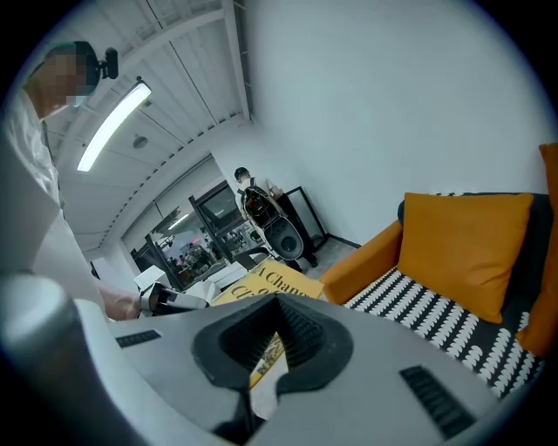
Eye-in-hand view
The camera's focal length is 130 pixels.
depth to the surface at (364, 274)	2 ft
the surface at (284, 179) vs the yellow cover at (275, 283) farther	The surface at (284, 179)
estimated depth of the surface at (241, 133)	7 ft
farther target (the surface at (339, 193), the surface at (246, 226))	The surface at (246, 226)
